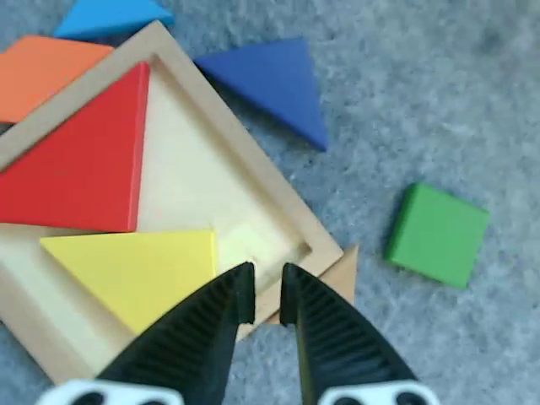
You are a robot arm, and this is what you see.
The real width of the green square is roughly 3.6 centimetres.
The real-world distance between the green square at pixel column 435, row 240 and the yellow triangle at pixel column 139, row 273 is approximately 12.1 centimetres.
